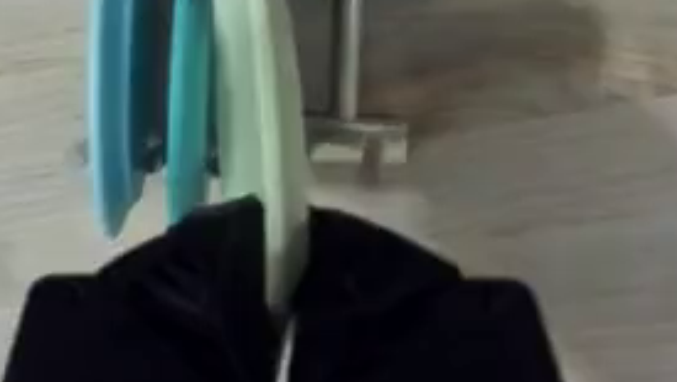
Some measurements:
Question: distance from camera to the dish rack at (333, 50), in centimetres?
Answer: 35.7

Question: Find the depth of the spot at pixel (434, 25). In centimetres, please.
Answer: 35.4

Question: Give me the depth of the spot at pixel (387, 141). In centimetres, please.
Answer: 35.3

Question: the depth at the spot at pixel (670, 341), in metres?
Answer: 0.382

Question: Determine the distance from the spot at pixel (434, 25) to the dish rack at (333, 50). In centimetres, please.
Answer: 4.0

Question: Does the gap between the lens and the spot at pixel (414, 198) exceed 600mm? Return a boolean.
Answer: false

